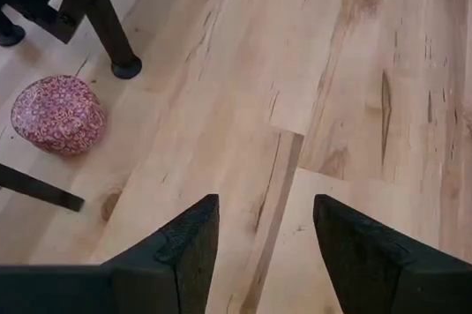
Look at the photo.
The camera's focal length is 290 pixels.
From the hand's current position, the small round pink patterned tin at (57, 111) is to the left.
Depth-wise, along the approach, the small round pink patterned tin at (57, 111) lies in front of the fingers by 120 mm.
